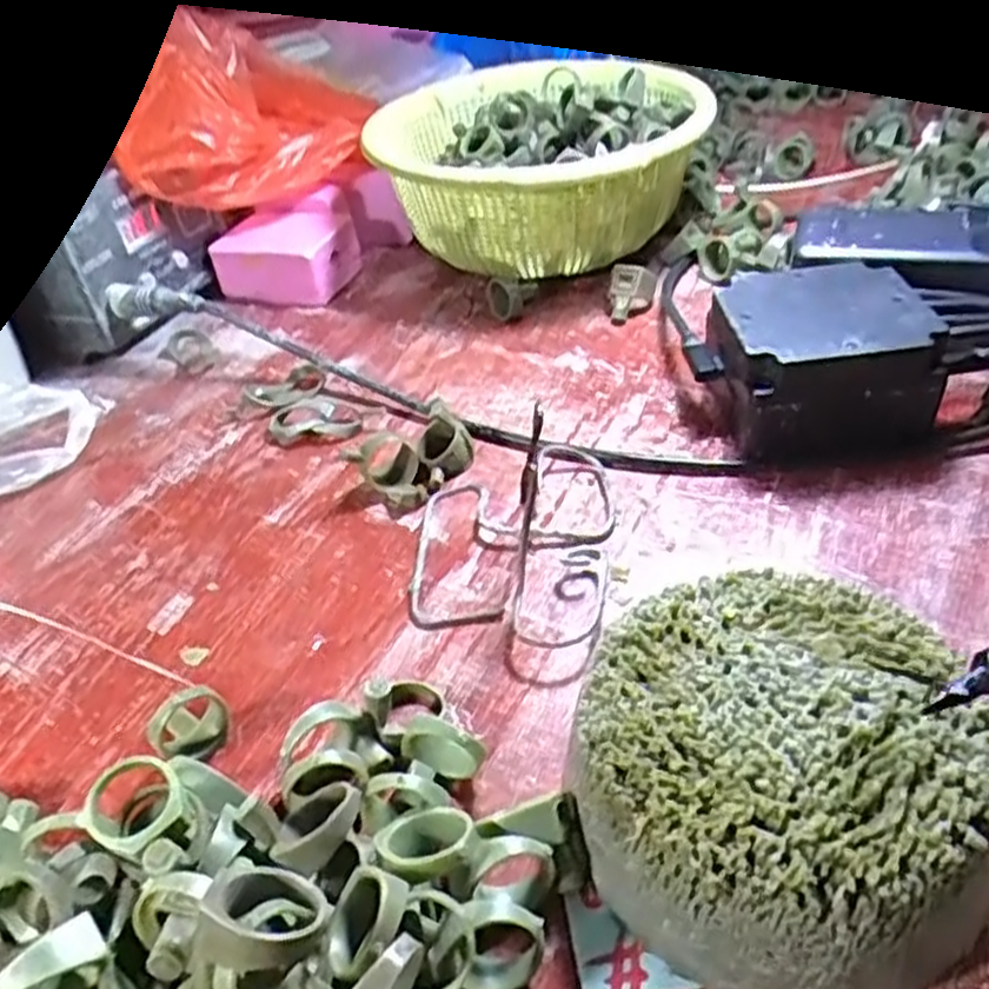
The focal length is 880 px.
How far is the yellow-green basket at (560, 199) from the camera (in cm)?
52.1
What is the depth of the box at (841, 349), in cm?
37.2
